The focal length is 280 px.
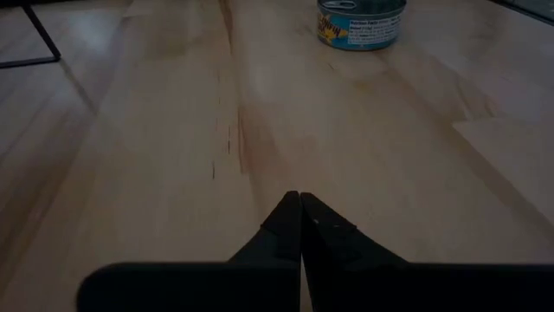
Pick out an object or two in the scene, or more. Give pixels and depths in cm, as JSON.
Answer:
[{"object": "teal can", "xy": [361, 21], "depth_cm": 25.1}]

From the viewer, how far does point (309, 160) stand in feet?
0.560

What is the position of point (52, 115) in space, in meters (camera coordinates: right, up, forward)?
(-0.180, 0.034, 0.220)

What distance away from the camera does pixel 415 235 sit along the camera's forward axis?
132 millimetres

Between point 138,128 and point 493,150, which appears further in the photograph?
point 138,128

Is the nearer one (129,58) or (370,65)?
(370,65)

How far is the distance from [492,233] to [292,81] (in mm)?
172

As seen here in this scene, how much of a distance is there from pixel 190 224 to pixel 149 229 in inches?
0.83

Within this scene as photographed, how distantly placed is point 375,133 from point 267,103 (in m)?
0.083

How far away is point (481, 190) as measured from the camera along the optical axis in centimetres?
14.8

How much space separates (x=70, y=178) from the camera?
0.170 m

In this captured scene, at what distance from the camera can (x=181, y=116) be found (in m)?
0.210

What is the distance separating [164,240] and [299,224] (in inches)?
3.49

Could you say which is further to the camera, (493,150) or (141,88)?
(141,88)

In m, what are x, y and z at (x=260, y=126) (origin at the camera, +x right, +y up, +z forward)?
(-0.013, 0.022, 0.196)

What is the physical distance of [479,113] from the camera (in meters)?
0.194

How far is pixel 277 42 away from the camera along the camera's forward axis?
0.294 meters

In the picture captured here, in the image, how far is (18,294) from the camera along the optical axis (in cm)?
12.2
